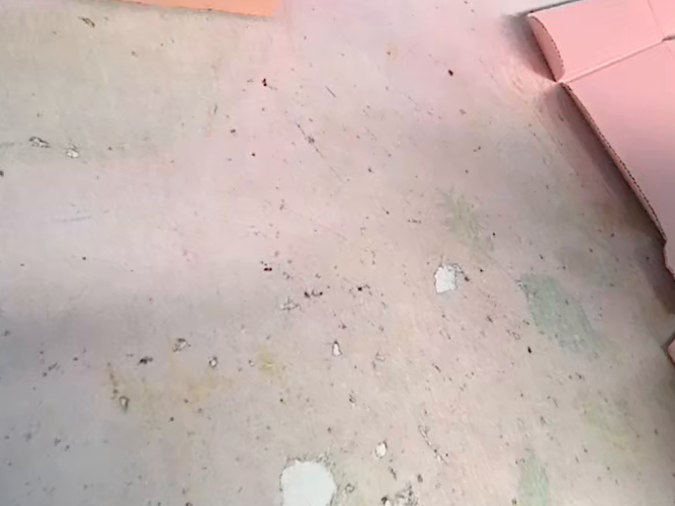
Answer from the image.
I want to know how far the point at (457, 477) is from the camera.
It's 24.5 centimetres away.
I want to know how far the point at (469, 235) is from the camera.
It's 29.5 centimetres away.
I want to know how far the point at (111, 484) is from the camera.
It's 19.5 centimetres away.
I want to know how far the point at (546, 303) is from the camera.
It's 30.2 centimetres away.
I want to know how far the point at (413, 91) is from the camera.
It's 31.3 centimetres away.
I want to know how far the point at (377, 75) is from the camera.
It's 30.6 centimetres away.
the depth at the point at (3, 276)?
It's about 20.5 centimetres away.
